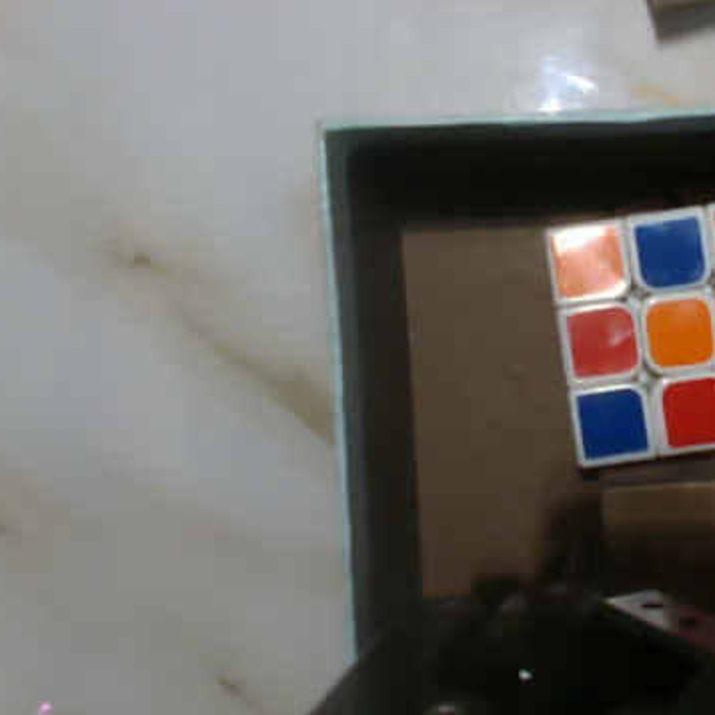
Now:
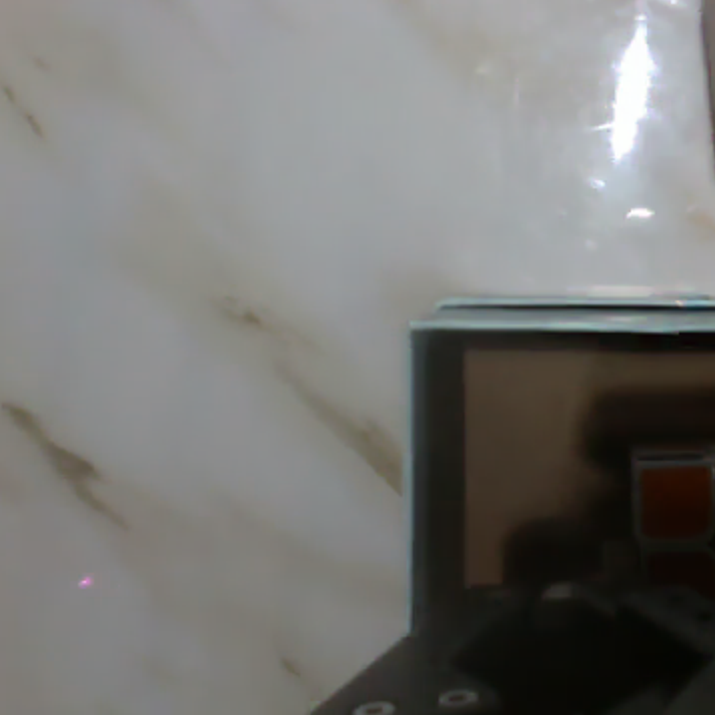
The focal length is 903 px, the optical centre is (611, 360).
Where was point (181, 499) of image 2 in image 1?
[77, 489]
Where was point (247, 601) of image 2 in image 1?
[169, 604]
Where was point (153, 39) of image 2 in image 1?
out of view
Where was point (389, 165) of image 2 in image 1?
[285, 65]
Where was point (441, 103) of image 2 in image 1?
out of view
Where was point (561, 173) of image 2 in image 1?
[483, 53]
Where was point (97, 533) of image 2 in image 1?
out of view
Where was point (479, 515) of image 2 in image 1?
[435, 461]
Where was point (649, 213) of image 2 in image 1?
[589, 85]
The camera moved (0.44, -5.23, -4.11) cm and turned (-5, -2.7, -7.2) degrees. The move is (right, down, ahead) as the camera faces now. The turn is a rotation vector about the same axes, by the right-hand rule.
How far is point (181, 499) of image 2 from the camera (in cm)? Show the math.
In image 1: (77, 489)
Lens distortion: small
Corrected for the turn = (77, 489) rotated by (5, 2.7, 7.2) degrees = (129, 344)
Shift in y = 344 − 499 = -155 px
Pixels from centre = 344 − 360 = -16 px
Depth = (focal length × move down − pixels from centre × move ahead) / shift = (903 × (-5.23) − (-16) × (-4.11)) / (-155) = (-4722.69 − 65.76) / (-155) = -4788.45 / (-155) = 30.9 cm
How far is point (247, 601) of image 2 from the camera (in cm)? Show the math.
In image 1: (169, 604)
Lens distortion: small
Corrected for the turn = (169, 604) rotated by (5, 2.7, 7.2) degrees = (206, 465)
Shift in y = 465 − 601 = -136 px
Pixels from centre = 465 − 360 = 105 px
Depth = (focal length × move down − pixels from centre × move ahead) / shift = (903 × (-5.23) − 105 × (-4.11)) / (-136) = (-4722.69 − (-431.55)) / (-136) = -4291.14 / (-136) = 31.6 cm
